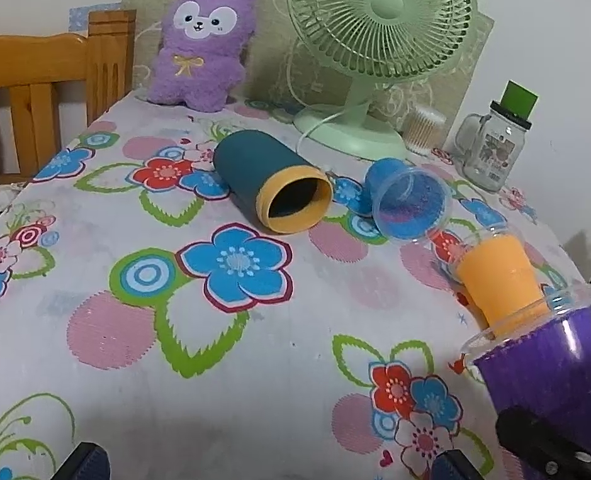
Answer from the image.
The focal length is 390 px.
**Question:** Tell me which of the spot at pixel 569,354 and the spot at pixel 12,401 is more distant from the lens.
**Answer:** spot at pixel 12,401

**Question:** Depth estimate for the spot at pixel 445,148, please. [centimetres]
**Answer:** 68.7

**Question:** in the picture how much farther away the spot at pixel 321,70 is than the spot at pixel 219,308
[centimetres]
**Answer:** 37.2

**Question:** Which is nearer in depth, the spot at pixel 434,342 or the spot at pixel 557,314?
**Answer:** spot at pixel 557,314

